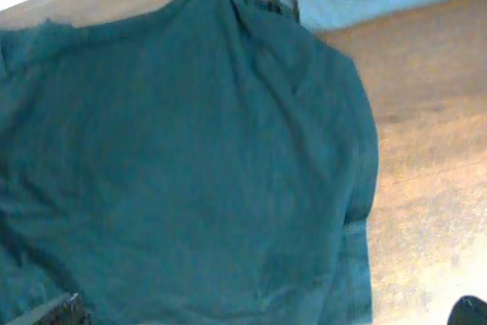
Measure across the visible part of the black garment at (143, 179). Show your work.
Actual span ≈ 44.9 cm
Opposite edges: (143, 322), (144, 13)
Span in pixels = √((144 − 143)² + (322 − 13)²) = 309 px
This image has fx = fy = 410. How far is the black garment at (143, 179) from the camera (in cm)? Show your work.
Distance from the camera = focal length × actual span / span in pixels = 410 × 44.9 / 309 = 59.6 cm
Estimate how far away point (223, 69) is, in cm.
57.8
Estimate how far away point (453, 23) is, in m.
0.530
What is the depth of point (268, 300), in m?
0.471
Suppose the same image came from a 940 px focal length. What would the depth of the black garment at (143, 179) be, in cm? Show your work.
Distance from the camera = focal length × actual span / span in pixels = 940 × 44.9 / 309 = 136.6 cm
